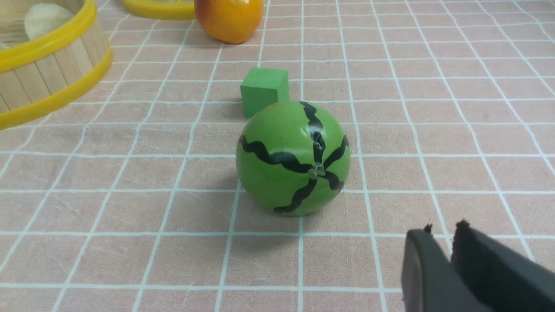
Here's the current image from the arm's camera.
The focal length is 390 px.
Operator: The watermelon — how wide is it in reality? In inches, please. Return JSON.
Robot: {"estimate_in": 2.8}
